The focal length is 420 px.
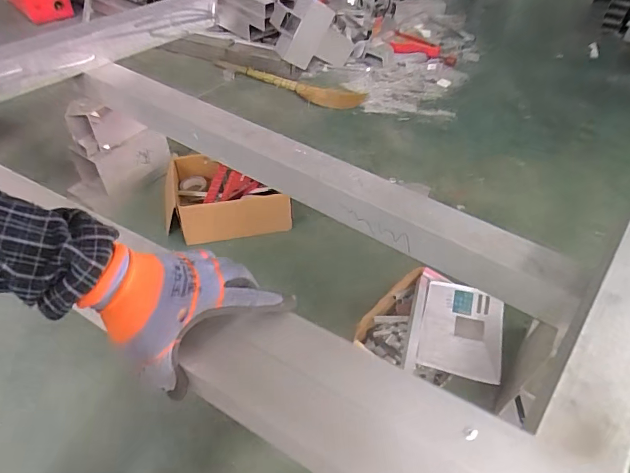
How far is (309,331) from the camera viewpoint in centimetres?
41.4

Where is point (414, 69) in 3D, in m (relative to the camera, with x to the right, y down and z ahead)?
(0.537, -0.901, 2.295)

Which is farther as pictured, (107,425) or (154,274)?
(107,425)

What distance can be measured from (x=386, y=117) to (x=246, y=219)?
98.2cm

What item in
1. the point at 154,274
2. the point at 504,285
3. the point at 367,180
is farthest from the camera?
the point at 367,180

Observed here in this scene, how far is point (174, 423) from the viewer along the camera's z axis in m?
1.036

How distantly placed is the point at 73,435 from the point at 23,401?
6.38 inches

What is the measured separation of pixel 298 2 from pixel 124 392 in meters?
2.132

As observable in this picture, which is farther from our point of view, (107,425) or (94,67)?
(94,67)

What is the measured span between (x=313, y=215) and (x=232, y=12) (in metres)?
1.647

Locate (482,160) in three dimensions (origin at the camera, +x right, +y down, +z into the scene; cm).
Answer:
(67.9, -30.6, 172.1)

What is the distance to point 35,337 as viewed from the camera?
1.134 m

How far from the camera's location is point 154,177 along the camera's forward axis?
5.198 ft

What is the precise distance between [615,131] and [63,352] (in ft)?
6.996

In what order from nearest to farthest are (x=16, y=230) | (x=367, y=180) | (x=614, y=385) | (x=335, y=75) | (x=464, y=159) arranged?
(x=16, y=230)
(x=614, y=385)
(x=367, y=180)
(x=464, y=159)
(x=335, y=75)

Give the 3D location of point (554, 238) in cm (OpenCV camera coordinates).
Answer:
(86.5, 0.7, 153.2)

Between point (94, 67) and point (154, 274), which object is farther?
point (94, 67)

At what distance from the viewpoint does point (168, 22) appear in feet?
4.843

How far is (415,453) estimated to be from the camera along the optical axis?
0.317m

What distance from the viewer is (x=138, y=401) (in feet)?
3.536

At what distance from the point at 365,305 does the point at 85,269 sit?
1077mm

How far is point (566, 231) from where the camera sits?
1544 millimetres

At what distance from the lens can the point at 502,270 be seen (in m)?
0.847
